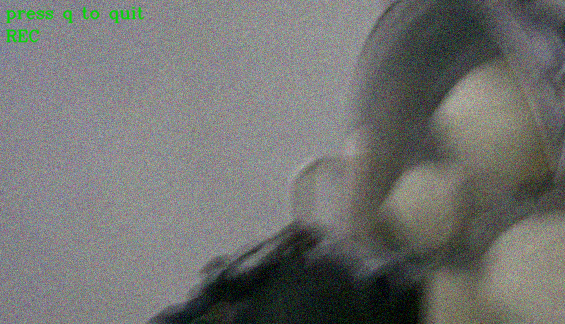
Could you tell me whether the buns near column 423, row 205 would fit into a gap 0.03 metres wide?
no
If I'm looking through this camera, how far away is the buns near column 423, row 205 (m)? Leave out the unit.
0.248
